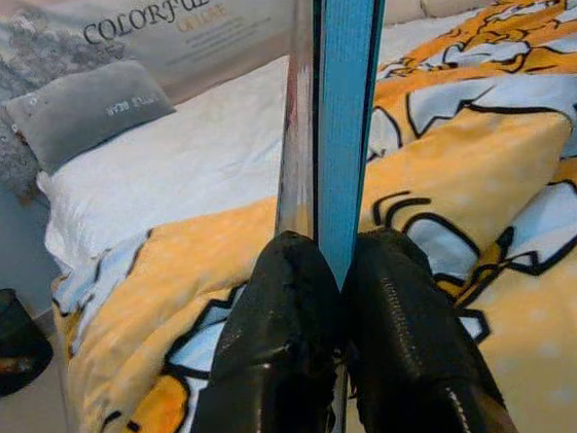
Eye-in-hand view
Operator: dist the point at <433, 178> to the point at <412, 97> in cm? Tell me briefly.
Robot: Estimated: 19.9 centimetres.
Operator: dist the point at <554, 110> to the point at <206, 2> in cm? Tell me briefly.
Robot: Estimated: 138.5 centimetres.
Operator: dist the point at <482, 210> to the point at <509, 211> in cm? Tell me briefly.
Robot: Estimated: 2.7 centimetres.
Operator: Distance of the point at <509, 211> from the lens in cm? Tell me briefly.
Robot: I'd estimate 31.2 centimetres.
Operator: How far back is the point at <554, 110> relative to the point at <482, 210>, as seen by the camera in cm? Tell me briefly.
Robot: Approximately 5.6 centimetres.
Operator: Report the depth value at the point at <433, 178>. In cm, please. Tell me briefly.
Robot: Close to 32.5 centimetres.
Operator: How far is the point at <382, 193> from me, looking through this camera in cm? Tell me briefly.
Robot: I'd say 33.0 centimetres.
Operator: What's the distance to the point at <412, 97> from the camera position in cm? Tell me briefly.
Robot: Estimated at 48.6 centimetres.
